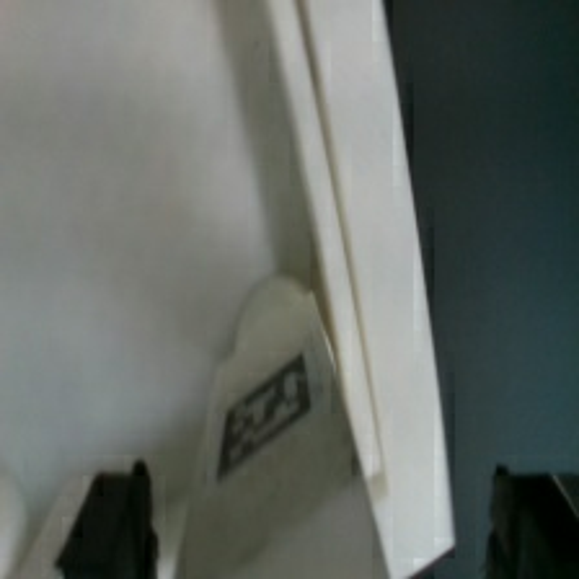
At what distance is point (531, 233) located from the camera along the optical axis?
0.161 m

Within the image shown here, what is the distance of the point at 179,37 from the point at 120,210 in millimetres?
39

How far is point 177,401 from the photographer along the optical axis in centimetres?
15.2

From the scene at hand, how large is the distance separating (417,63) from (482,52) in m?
0.025

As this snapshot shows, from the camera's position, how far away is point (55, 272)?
14.3 centimetres

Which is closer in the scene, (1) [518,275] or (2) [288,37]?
(2) [288,37]

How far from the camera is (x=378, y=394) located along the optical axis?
0.130m

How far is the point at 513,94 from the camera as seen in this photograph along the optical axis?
154 mm

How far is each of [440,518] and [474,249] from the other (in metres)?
0.060

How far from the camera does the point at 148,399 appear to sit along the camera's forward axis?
0.495 feet

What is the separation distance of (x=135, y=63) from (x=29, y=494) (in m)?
0.097

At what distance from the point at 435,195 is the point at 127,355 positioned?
0.119 metres

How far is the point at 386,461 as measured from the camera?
0.437ft

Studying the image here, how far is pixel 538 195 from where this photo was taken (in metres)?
0.159

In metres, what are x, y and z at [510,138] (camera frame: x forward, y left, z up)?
(0.156, -0.082, 0.031)

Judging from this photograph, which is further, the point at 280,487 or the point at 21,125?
the point at 21,125

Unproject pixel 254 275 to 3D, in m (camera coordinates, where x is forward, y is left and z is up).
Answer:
(0.150, 0.014, 0.002)

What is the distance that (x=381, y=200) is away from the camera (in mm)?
123

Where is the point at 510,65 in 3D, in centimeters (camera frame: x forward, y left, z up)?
(15.2, -8.1, 4.6)

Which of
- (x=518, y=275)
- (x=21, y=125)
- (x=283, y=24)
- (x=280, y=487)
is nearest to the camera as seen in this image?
(x=280, y=487)

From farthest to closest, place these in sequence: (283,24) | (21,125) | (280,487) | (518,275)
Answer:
(518,275), (21,125), (283,24), (280,487)

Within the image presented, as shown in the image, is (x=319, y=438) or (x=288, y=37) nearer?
(x=319, y=438)

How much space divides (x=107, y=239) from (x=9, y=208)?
0.032 m
